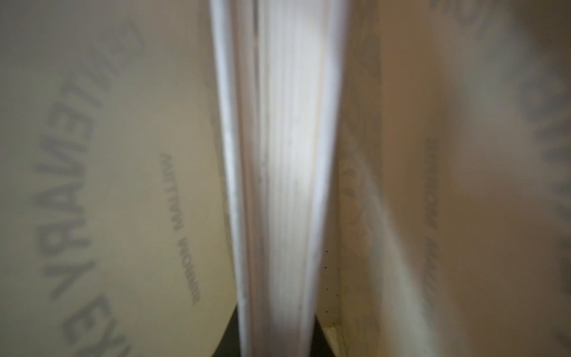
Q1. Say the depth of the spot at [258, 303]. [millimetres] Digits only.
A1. 62

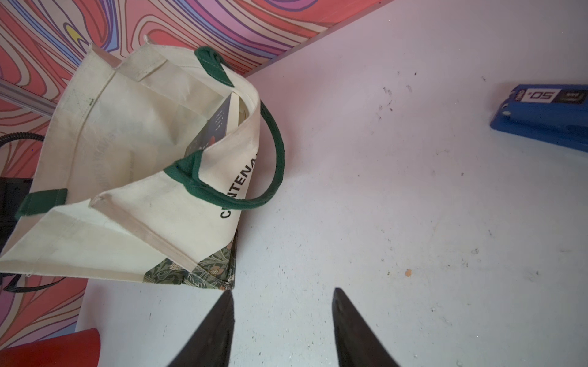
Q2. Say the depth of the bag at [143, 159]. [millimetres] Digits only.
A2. 375

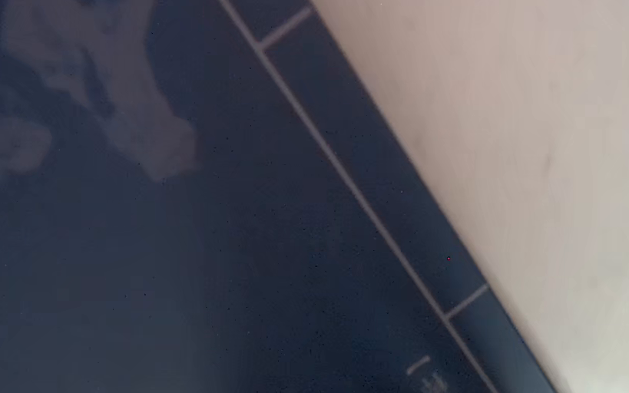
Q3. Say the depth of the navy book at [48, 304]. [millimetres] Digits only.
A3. 85

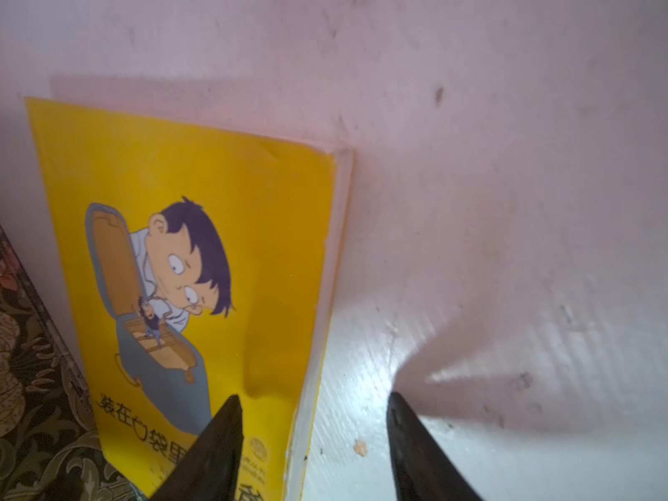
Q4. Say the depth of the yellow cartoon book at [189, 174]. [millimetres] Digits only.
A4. 93

